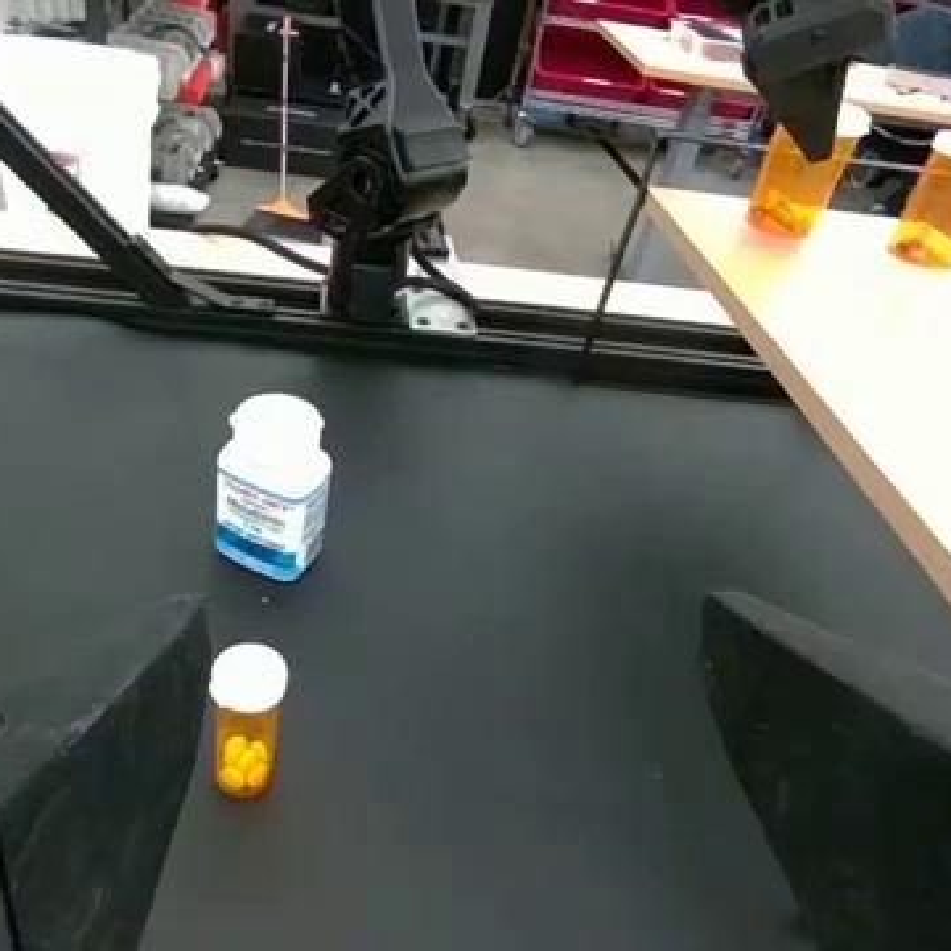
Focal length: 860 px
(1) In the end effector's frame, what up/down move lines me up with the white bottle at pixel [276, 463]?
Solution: Down: 7.5 cm.
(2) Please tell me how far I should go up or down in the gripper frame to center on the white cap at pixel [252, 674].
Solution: Down: 11.7 cm.
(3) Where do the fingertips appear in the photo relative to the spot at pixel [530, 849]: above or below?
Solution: Above.
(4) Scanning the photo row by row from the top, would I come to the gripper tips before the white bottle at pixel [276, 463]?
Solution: No.
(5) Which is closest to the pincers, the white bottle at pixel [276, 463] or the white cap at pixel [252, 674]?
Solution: The white cap.
